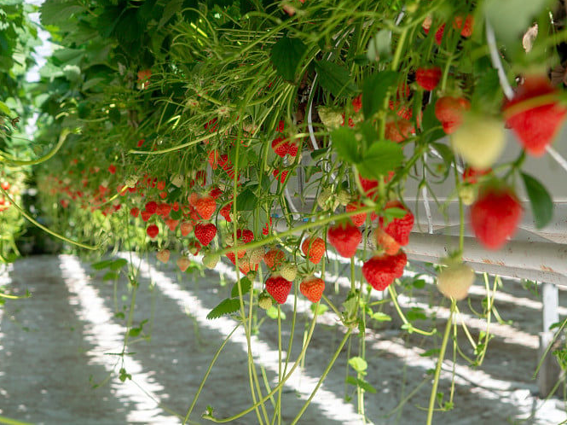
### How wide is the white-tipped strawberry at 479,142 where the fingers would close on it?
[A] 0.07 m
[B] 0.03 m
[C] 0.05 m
B

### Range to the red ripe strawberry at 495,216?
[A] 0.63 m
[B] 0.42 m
A

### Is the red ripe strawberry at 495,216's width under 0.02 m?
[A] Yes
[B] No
B

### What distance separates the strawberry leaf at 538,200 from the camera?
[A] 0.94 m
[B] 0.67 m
B

